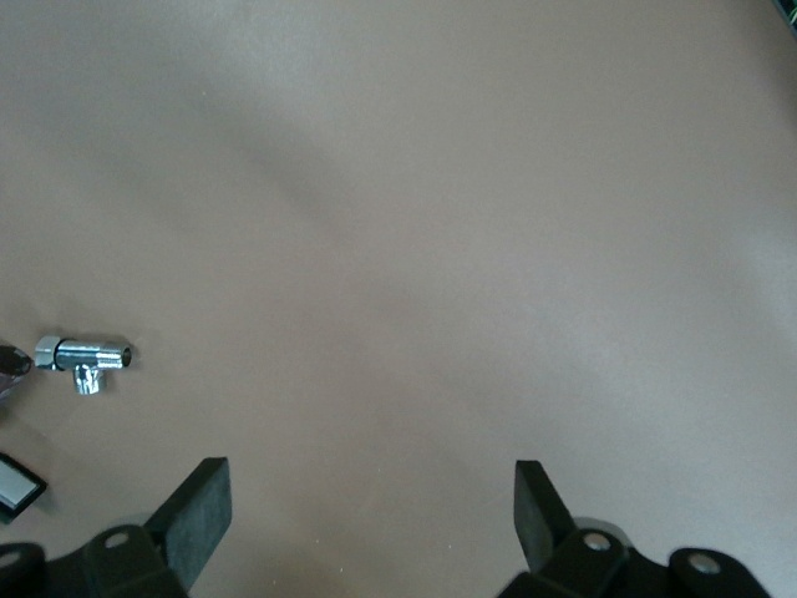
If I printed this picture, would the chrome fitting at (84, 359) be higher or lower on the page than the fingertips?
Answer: Higher
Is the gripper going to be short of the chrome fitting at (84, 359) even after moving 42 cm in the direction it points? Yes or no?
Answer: No
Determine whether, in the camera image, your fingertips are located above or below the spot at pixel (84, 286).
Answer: Below
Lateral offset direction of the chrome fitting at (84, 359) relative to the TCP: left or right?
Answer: Left
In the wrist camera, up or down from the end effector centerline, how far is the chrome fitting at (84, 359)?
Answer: Up: 0.8 cm
